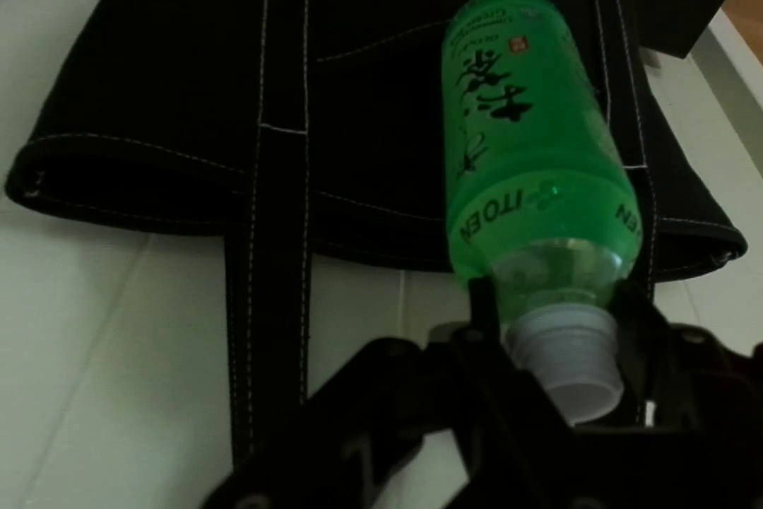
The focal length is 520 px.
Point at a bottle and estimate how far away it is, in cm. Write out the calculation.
Position in the image: (541, 202)
Opposite edges: (447, 213), (637, 208)
Size in the image = √((637 - 447)² + (213 - 208)²) = 190 px
Physical size ≈ 6.2 cm
Distance from the camera = focal length · physical size / size in the image = 520 · 6.2 / 190 = 17.0 cm
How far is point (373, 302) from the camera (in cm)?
35.2
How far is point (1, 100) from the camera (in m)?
0.363
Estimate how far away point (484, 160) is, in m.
0.174
